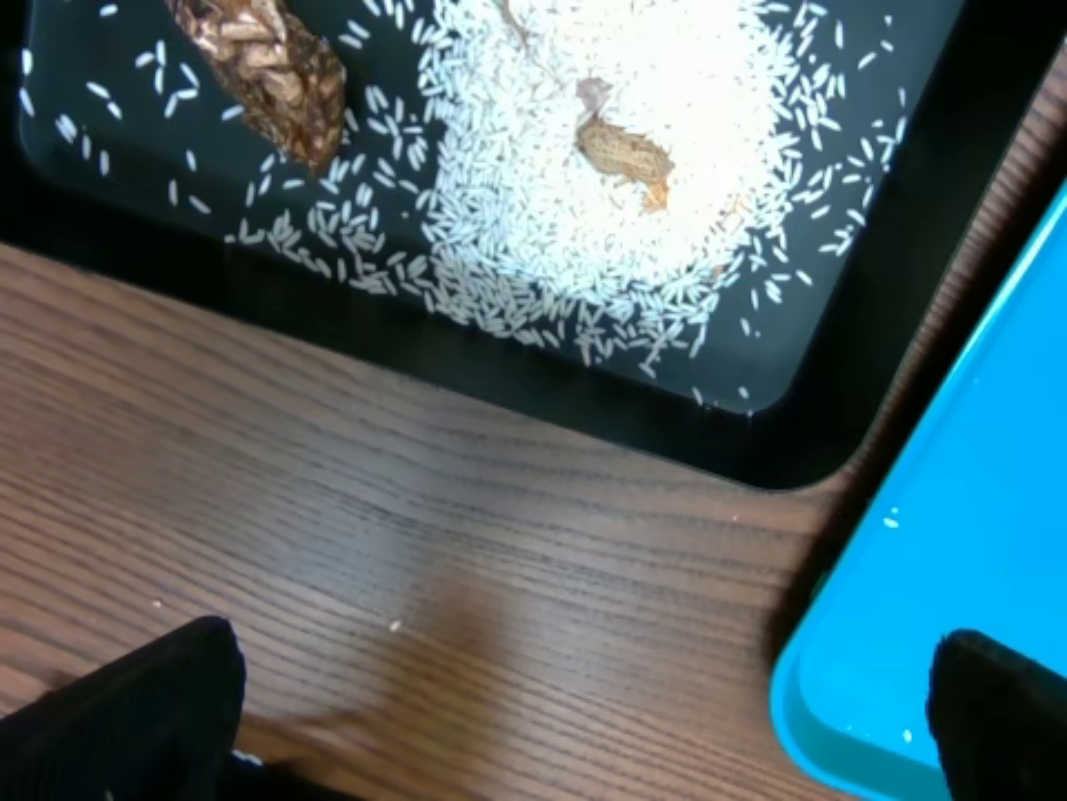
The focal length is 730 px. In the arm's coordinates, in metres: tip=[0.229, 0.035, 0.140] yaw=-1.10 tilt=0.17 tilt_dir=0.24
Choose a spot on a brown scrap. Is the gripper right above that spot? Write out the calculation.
Brown scrap: pixel (278, 70)
Spot straight below the gripper: (569, 395)
Gap right in the image ≈ -0.074 m
Gap up in the image ≈ 0.088 m
Image right, in the arm's axes = (cos(yaw), sin(yaw)) = (cos(-1.10), sin(-1.10)) = (0.454, -0.891)
Image up, in the arm's axes = (-sin(yaw), cos(yaw)) = (0.891, 0.454)
Move = gap right * image right + gap up * image up = -0.074 * (0.454, -0.891) + 0.088 * (0.891, 0.454) = (0.045, 0.106) m
New position = tip + move = (0.229, 0.035) + (0.045, 0.106) = (0.274, 0.141) m
Distance to move = sqrt(0.045^2 + 0.106^2) = 0.115 m
Lined up (within 0.02 m)? 0.115 >= 0.02, so no
